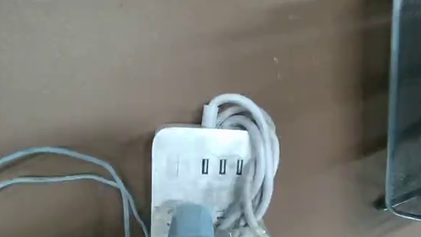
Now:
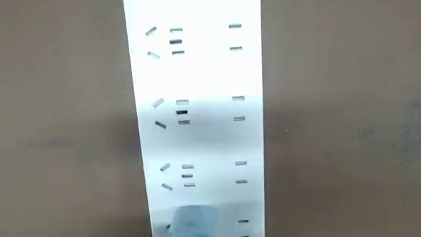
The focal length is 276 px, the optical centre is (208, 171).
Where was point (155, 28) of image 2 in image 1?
out of view
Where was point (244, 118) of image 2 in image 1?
out of view
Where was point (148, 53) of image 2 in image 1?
out of view
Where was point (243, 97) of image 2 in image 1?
out of view
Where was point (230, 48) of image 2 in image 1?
out of view
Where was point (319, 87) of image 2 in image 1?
out of view
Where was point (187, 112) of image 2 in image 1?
out of view
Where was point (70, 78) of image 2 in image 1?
out of view
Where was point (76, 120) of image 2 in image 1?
out of view
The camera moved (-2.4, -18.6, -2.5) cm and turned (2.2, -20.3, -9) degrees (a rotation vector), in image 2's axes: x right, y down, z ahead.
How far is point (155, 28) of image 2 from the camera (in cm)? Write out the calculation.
Same point in image 1: out of view, so can't triangulate
Estimated depth ~ 16.4 cm
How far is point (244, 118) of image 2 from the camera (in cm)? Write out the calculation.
Same point in image 1: out of view, so can't triangulate
Estimated depth ~ 17.6 cm
